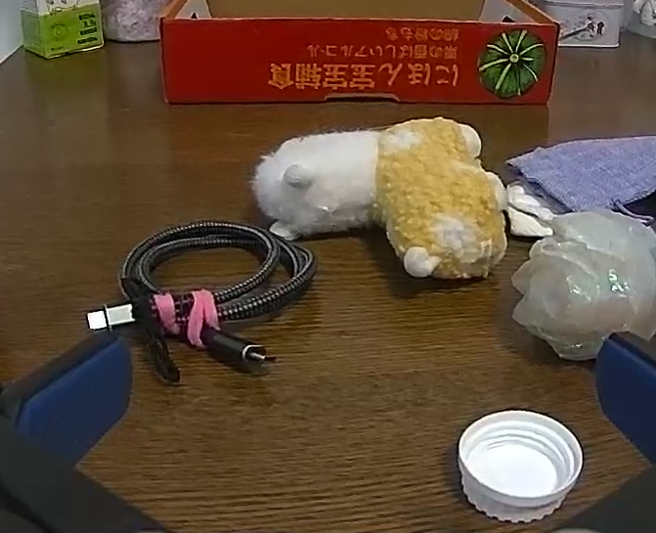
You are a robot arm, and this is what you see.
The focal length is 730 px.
Between the spot at [535, 25] and the spot at [291, 310], which is nearer the lens?
=> the spot at [291, 310]
Guess how far the spot at [180, 81] is from the lens.
=> 568 millimeters
Please identify which of the spot at [270, 310] and the spot at [196, 188] is nearest the camera.
=> the spot at [270, 310]
What's the camera depth reading for the spot at [566, 168]?
=> 397 millimeters
How far does the camera sit from the spot at [228, 278]?
=> 354 millimeters
